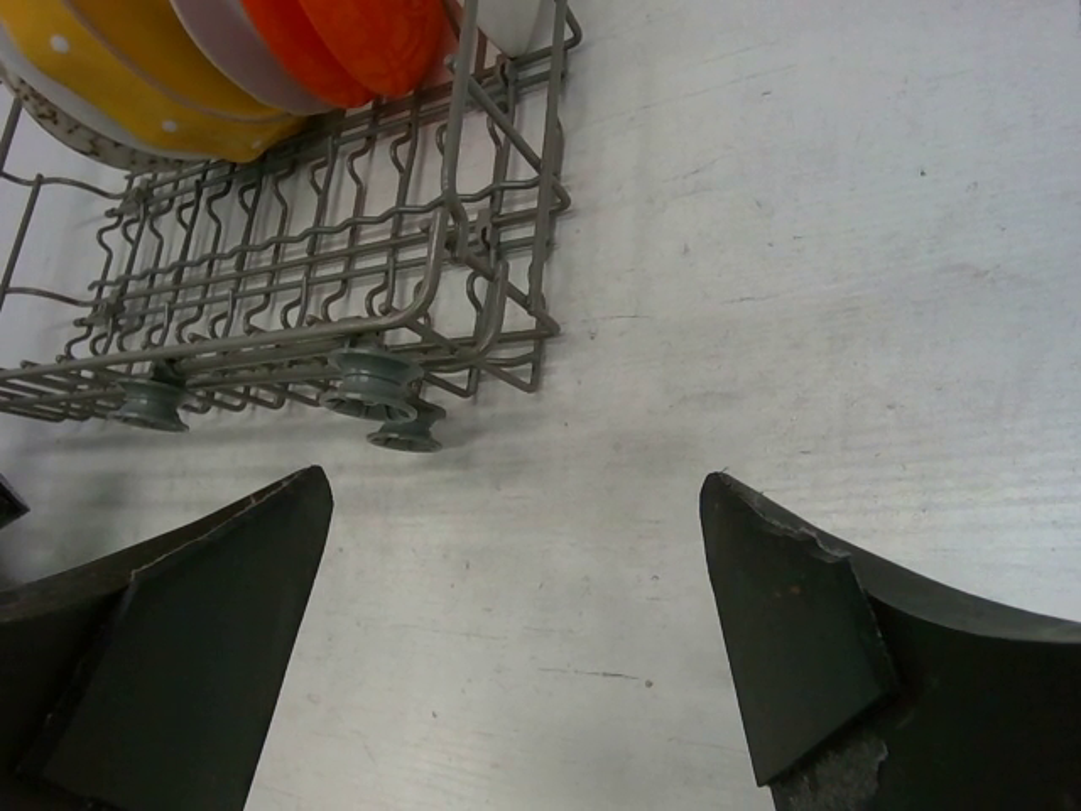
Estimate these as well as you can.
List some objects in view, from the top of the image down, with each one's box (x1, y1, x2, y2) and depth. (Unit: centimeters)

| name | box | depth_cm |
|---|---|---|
| gray metal dish rack | [0, 0, 581, 451] | 33.5 |
| orange bowl | [299, 0, 446, 96] | 29.5 |
| orange bowl | [242, 0, 373, 108] | 27.0 |
| yellow bowl | [0, 0, 304, 162] | 26.3 |
| white plate | [171, 0, 329, 115] | 29.1 |
| yellow bowl | [62, 0, 284, 120] | 28.6 |
| white plate | [0, 24, 211, 161] | 28.9 |
| white plate | [0, 66, 186, 174] | 31.0 |

